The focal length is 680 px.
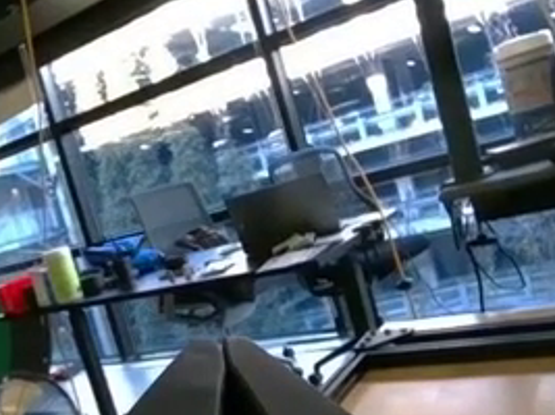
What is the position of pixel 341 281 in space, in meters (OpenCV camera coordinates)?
(0.232, 0.283, 2.616)

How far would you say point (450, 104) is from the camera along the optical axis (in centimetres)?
120.3

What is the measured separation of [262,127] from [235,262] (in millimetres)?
1458

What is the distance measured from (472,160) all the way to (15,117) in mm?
4097

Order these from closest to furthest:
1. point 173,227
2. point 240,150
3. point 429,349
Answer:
1. point 429,349
2. point 173,227
3. point 240,150

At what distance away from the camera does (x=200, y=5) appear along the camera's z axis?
3982 millimetres

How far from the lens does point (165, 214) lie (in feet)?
11.663

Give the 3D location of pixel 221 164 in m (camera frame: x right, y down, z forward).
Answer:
(-0.351, -0.254, 4.079)

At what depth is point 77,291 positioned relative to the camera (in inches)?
107.86

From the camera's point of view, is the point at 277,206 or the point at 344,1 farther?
the point at 344,1

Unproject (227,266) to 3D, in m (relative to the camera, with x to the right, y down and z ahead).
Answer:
(-0.199, 0.230, 2.594)

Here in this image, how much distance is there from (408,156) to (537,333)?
9.593ft

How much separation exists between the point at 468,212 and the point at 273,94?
2747mm

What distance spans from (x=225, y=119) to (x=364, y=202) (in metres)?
1.157

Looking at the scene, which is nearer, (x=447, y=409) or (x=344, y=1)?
(x=447, y=409)

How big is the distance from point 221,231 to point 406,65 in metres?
1.258

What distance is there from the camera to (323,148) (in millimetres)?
3831

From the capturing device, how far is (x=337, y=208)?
8.954 feet

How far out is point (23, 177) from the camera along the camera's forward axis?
467.2 centimetres

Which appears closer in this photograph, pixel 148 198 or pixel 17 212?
pixel 148 198

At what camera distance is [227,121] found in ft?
13.188

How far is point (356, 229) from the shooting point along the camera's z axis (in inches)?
103.14

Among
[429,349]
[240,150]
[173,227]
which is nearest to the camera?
[429,349]
